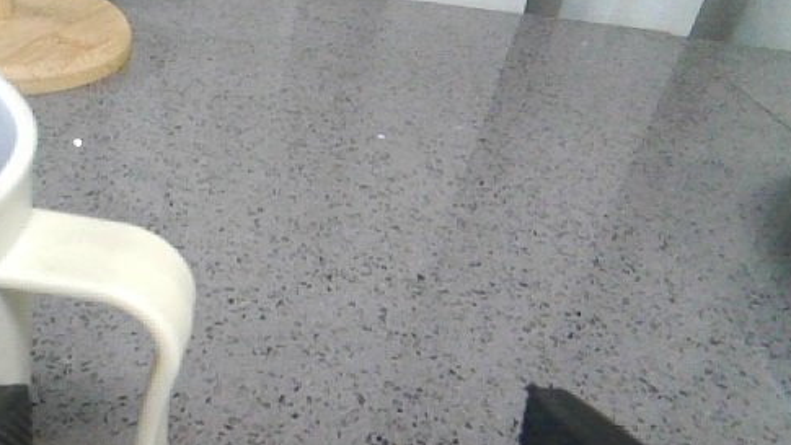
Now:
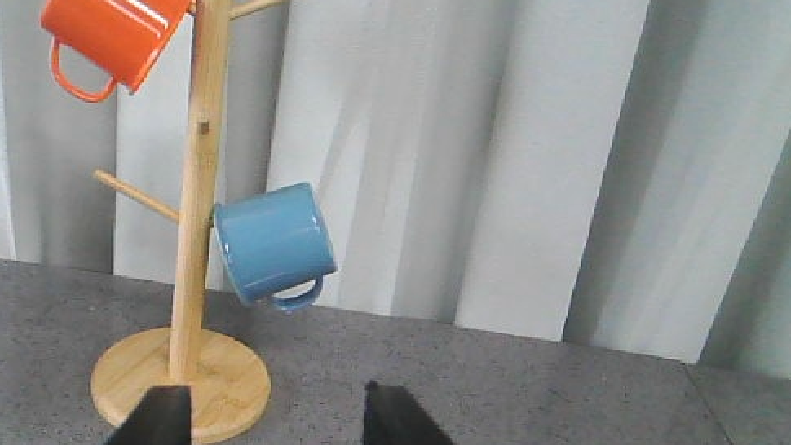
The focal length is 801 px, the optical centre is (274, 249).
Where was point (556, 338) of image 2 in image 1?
[518, 10]
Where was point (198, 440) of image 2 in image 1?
[12, 85]
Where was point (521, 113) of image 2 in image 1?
out of view
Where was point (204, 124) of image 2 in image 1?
out of view
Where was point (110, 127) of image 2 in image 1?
out of view
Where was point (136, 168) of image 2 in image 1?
out of view
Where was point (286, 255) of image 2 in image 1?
out of view
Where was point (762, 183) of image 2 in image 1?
out of view
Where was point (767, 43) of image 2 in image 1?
out of view
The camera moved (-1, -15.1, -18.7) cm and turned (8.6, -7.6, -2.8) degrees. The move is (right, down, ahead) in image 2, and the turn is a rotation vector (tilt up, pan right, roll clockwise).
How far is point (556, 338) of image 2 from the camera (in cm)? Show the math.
Match in image 1: (518, 10)
Lens distortion: small
Corrected for the turn = (518, 10) rotated by (-8.6, 7.6, 2.8) degrees = (639, 142)
Disparity in y = 142 − 338 = -196 px
Pixels from centre = 142 − 249 = -107 px
Depth = (focal length × move down − pixels from centre × move ahead) ÷ disparity = (801 × (-15.1) − (-107) × (-18.7)) ÷ (-196) = (-12095.1 − 2000.9) ÷ (-196) = -14096 ÷ (-196) = 71.9 cm
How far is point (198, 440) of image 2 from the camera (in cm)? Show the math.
Match in image 1: (12, 85)
Lens distortion: small
Corrected for the turn = (12, 85) rotated by (-8.6, 7.6, 2.8) degrees = (134, 201)
Disparity in y = 201 − 440 = -239 px
Pixels from centre = 201 − 249 = -48 px
Depth = (focal length × move down − pixels from centre × move ahead) ÷ disparity = (801 × (-15.1) − (-48) × (-18.7)) ÷ (-239) = (-12095.1 − 897.6) ÷ (-239) = -12992.7 ÷ (-239) = 54.4 cm
